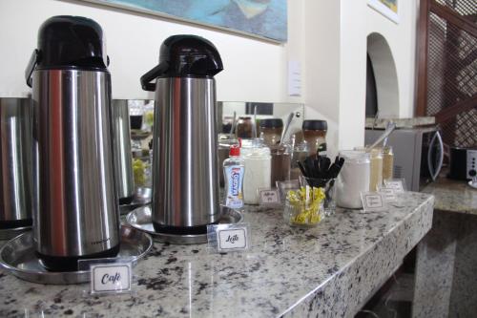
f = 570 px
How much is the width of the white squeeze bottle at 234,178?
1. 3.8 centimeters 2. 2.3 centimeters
1
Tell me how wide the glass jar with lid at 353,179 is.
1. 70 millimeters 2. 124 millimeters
1
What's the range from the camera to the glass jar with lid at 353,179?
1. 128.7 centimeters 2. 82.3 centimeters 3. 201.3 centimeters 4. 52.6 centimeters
1
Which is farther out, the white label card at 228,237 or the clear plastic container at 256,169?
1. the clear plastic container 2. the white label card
1
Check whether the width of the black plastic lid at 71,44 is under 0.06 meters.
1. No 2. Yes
1
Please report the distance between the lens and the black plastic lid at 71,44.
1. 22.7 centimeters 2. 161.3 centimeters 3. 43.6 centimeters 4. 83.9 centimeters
4
